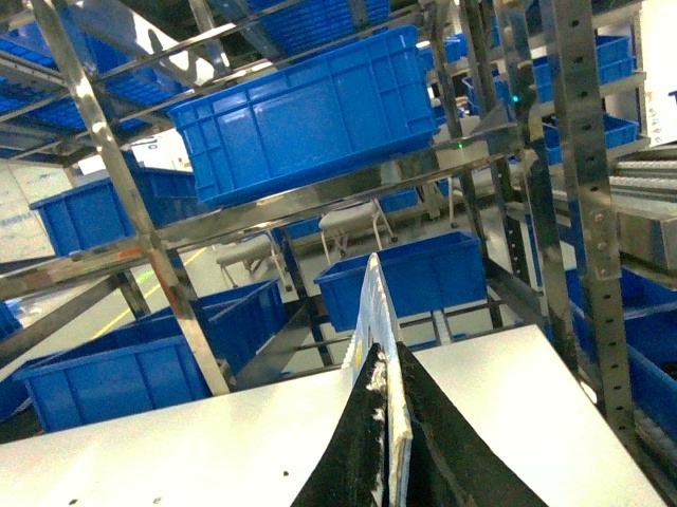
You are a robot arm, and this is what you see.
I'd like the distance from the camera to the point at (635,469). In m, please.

Estimated at 0.444 metres.

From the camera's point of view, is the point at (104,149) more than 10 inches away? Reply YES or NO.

YES

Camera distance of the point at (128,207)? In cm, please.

It's roughly 71.7 centimetres from the lens.

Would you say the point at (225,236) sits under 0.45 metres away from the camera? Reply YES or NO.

NO

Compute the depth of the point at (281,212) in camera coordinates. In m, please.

That's 0.683 metres.

